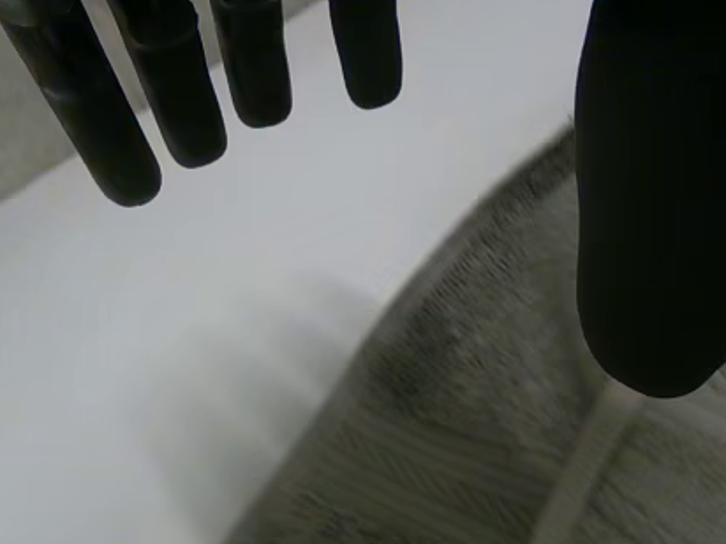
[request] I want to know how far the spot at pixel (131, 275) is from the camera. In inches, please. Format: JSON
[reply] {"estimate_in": 19}
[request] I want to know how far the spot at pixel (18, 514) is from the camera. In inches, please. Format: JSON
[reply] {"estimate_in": 14}
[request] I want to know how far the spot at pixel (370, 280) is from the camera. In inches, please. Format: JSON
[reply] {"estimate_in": 16}
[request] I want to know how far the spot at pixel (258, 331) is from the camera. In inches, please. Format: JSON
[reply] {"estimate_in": 16}
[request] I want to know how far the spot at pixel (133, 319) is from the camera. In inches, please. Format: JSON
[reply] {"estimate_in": 18}
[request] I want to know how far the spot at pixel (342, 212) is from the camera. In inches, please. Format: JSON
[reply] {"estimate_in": 18}
